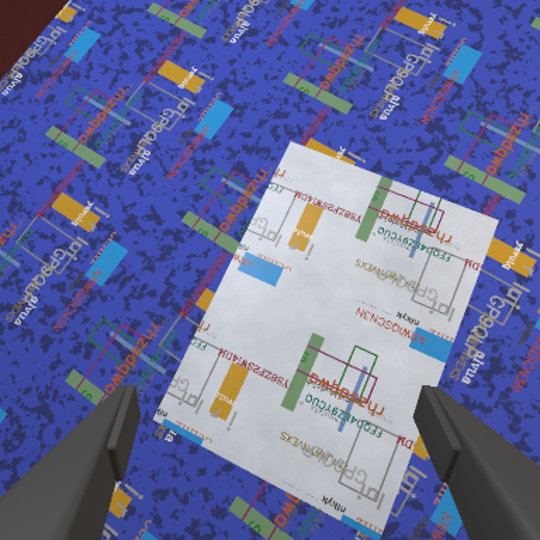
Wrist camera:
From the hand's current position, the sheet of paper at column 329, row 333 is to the right.
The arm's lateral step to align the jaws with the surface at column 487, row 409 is 19.2cm right.
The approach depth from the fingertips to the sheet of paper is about 20.3cm.
